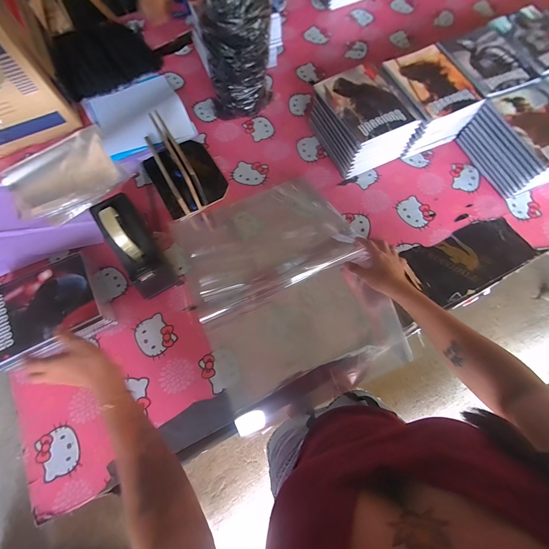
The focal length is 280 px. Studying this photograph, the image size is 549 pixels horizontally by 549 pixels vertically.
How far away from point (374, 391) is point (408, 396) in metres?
0.173

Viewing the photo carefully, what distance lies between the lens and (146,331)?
22.61 inches

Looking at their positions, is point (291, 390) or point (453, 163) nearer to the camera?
point (291, 390)

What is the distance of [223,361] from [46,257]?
47.7 cm

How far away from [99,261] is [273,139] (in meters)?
0.532

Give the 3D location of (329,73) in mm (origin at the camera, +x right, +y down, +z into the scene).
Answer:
(167, -608, 838)

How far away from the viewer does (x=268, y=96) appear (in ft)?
2.535

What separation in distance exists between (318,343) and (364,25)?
1.038m

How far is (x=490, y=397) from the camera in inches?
15.91

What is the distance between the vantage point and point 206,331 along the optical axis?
0.568m

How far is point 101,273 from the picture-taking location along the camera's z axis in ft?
2.044

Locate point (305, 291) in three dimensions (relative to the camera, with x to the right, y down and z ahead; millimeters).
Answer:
(66, 36, 592)

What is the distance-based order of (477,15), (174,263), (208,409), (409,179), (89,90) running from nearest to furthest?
(208,409)
(174,263)
(409,179)
(89,90)
(477,15)

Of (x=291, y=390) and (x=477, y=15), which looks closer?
(x=291, y=390)

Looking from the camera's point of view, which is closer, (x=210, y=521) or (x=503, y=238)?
(x=503, y=238)

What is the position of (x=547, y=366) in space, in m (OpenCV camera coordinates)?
(1.474, 0.497, 1.494)

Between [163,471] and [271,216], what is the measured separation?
523 millimetres

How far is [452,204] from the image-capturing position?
0.677 m

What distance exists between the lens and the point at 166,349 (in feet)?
1.850

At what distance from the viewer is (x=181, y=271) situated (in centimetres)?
61.6

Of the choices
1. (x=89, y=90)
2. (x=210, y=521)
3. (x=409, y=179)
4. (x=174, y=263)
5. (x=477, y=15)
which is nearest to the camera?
(x=174, y=263)

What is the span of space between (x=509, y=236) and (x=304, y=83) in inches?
26.51

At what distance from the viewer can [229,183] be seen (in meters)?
0.693
